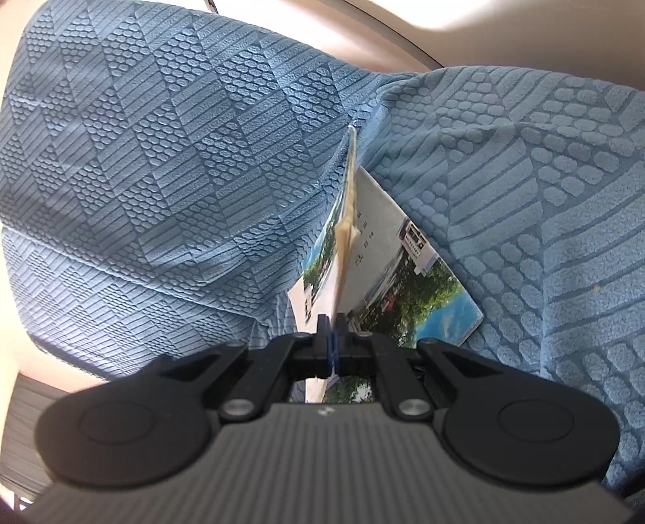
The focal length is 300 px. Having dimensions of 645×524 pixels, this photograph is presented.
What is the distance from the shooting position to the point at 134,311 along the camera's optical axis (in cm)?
40.1

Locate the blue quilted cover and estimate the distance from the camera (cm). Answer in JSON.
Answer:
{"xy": [161, 161], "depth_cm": 29.7}

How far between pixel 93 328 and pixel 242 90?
481 mm

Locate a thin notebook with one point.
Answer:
(347, 210)

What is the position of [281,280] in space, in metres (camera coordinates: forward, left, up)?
(0.383, 0.059, -0.039)

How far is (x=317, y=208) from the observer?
0.333 metres

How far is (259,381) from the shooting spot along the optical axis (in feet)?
0.219

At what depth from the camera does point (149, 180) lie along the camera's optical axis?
0.994 feet

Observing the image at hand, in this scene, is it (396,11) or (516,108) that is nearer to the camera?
(516,108)

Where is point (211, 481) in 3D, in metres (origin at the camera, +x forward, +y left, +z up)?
(0.035, 0.018, -0.037)

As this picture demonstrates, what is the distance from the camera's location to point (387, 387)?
0.063 metres

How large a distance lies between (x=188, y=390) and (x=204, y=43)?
0.330 metres

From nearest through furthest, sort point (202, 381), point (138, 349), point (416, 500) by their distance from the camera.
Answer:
point (416, 500) → point (202, 381) → point (138, 349)

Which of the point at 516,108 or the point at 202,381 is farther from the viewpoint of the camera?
the point at 516,108

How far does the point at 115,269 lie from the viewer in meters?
0.331

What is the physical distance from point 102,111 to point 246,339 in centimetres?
38.6

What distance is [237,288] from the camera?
0.383 meters

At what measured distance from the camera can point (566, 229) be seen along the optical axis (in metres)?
0.097

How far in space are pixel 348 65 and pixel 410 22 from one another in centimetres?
11.3
